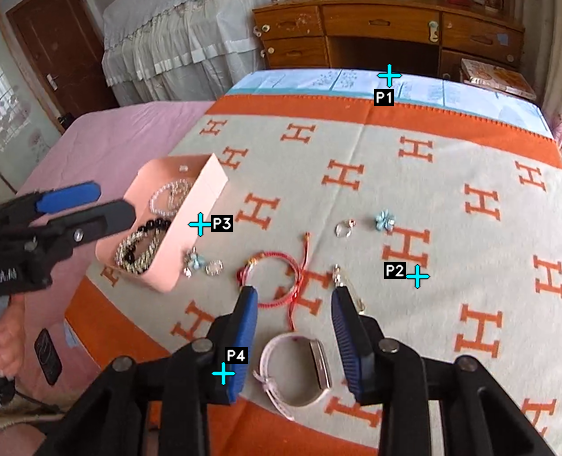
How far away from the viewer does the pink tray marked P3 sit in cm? It's roughly 32.4 cm from the lens.
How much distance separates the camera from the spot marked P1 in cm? About 44.4 cm from the camera.
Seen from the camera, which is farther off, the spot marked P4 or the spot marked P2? Farther: the spot marked P2
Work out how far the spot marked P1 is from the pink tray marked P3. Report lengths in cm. 44.6 cm or so.
